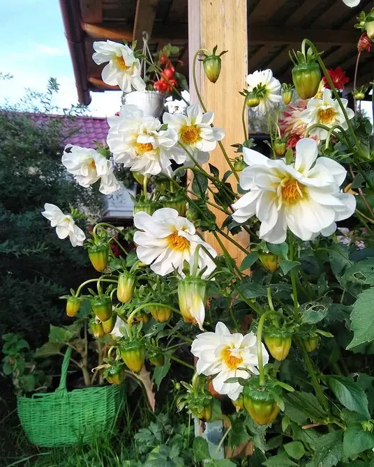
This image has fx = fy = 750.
The depth of the flower pot at [147, 102] is 3.39 m.
The green plastic basket at [70, 412] lies at roughly 3.02 m from the camera.
Depth-wise, of the spot at pixel [273, 184] and the spot at pixel [127, 117], the nearer is the spot at pixel [273, 184].
From where the picture was taken, the spot at pixel [222, 116] is about 2.44 m away.
